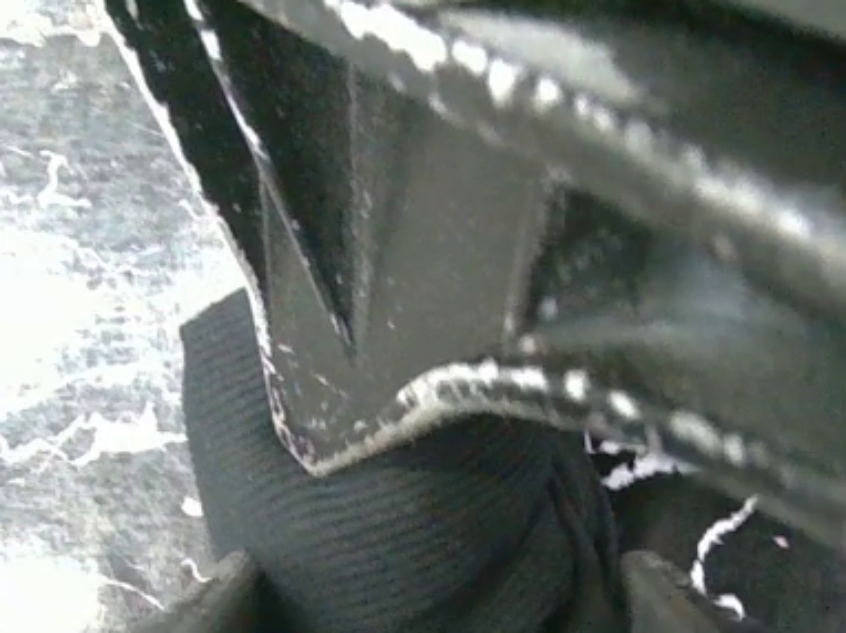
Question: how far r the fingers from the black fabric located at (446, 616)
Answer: 0.025 metres.

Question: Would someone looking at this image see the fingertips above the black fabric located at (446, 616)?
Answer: Yes.

